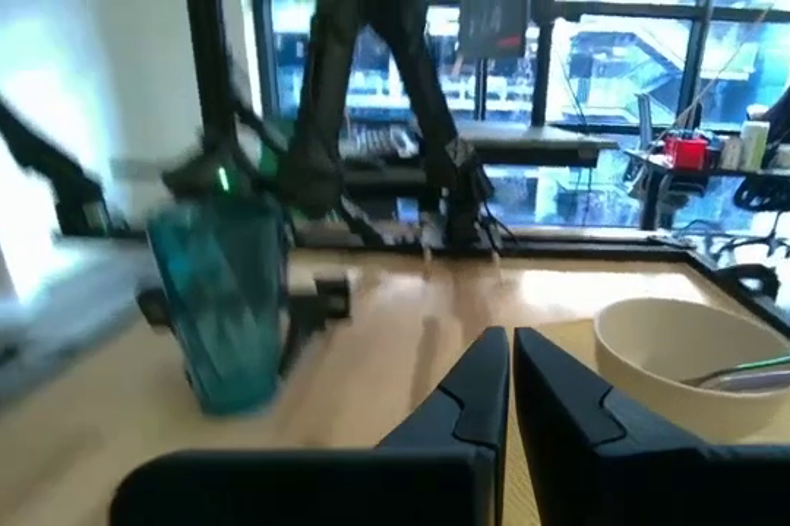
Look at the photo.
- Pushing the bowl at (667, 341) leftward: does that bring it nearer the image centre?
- yes
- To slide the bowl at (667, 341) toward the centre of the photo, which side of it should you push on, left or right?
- right
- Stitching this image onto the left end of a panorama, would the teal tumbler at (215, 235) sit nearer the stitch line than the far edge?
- no
